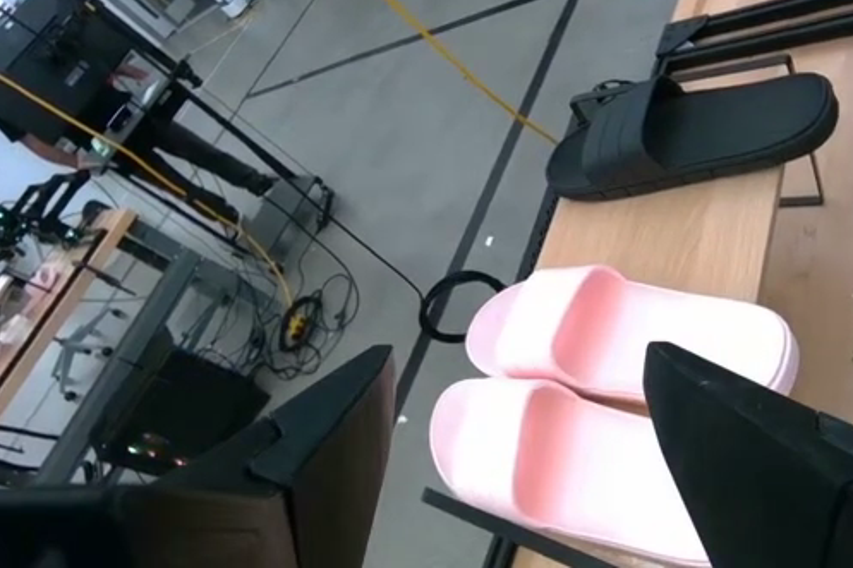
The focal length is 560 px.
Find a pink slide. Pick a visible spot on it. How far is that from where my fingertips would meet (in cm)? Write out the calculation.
Where the fingertips would meet: pixel (516, 362), depth ≈ 11.0 cm
Pink slide: pixel (568, 328), depth ≈ 40.5 cm
Forward = object depth − fingertip depth = 40.5 − 11.0 = 29.5 cm
Right of the fingertips ≈ 6.6 cm
Down from the fingertips ≈ 2.7 cm
Distance = √(forward² + right² + down²) = √(29.5² + 6.6² + 2.7²) = 30.3 cm
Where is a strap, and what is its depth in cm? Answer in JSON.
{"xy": [618, 162], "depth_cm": 47.8}
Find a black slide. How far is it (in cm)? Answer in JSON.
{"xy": [663, 138], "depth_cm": 49.4}
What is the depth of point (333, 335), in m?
2.38
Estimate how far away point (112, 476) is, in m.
2.37
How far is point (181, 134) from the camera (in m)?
2.52
